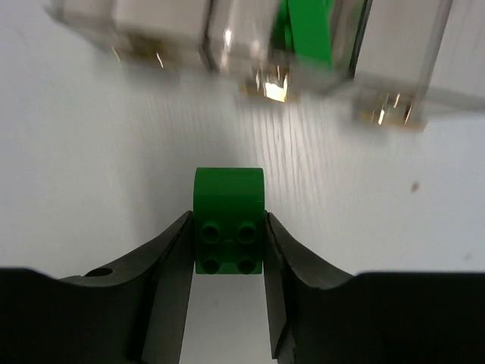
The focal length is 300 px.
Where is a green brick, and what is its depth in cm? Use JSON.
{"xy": [228, 193], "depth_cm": 13.1}
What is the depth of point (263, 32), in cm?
20.5
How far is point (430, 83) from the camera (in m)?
0.208
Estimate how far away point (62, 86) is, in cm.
21.2
